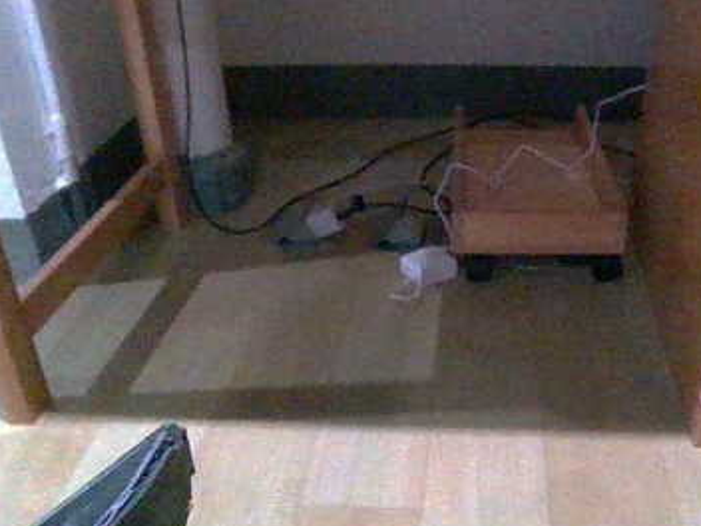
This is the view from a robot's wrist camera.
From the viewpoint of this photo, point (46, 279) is 99 cm away.
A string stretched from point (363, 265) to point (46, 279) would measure 44 cm.
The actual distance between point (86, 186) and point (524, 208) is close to 66 cm.
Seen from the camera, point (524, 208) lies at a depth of 118 cm.
